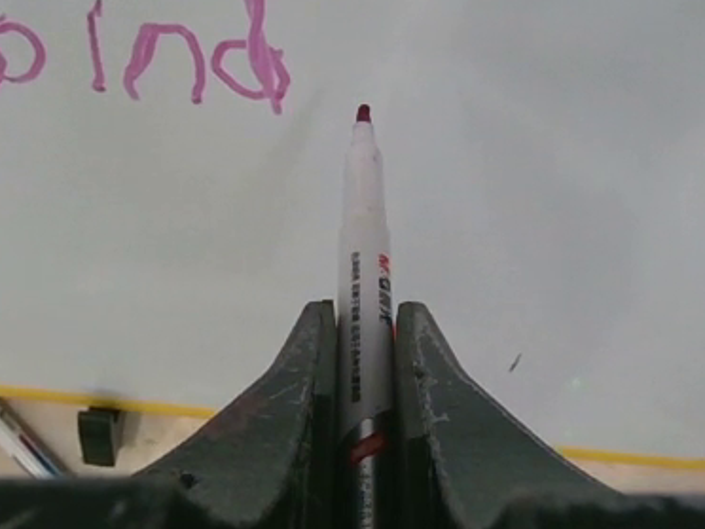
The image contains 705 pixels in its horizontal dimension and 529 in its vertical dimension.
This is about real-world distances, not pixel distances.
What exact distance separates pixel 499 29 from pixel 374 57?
0.034 m

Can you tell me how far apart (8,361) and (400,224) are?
0.172 metres

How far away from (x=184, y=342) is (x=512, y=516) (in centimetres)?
28.4

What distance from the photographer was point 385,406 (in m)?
0.093

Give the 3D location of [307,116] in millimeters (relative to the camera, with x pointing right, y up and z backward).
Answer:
(-12, 42, -231)

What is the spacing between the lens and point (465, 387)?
99mm

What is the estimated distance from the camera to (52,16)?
216 mm

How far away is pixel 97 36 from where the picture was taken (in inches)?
8.65

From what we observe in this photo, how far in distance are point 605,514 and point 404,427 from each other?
55 mm

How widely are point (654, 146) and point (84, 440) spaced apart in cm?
24.6

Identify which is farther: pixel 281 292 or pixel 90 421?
pixel 90 421

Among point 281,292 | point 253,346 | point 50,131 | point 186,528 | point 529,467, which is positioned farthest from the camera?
point 253,346

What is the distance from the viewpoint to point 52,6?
21.4 centimetres

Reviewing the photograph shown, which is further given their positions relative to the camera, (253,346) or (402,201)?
(253,346)

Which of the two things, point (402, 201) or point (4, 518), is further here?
point (402, 201)

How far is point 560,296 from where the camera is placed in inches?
10.79

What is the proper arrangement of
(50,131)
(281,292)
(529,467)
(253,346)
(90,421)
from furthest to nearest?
(90,421) > (253,346) > (281,292) > (50,131) > (529,467)

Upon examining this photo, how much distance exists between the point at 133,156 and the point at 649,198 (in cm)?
15.5

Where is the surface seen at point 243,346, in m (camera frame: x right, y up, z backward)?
(-0.039, -0.029, -0.307)

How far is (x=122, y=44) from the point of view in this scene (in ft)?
0.722

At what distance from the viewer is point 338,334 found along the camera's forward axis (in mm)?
120

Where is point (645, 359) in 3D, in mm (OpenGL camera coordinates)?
(106, -34, -293)

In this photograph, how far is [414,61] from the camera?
21.5 centimetres
